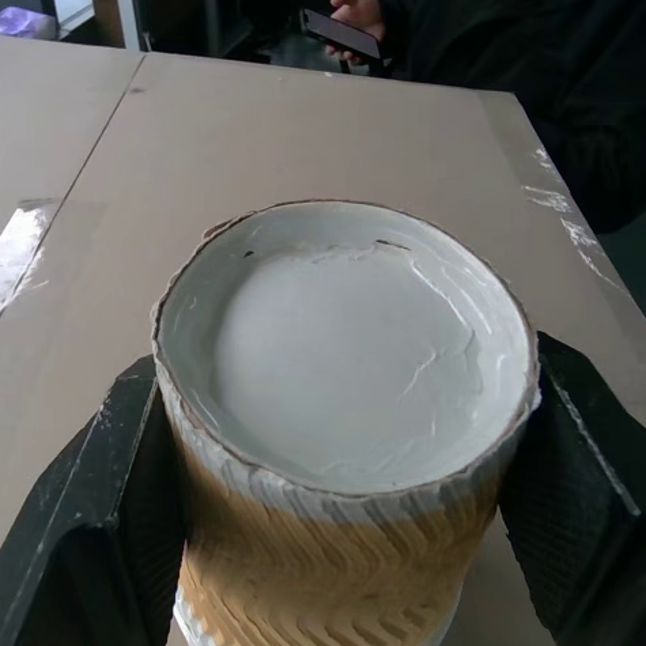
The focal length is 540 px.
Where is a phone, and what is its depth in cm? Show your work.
Pixel: (340, 31)
Opposite edges: (302, 19), (378, 51)
Size in the image = sqrt((378 - 302)**2 + (51 - 19)**2) = 82 px
Actual size ~ 14.1 cm
Distance = focal length * actual size / size in the image = 540 * 14.1 / 82 = 92.9 cm
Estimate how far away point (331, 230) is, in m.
0.087
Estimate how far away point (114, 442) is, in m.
0.067
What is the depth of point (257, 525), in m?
0.065
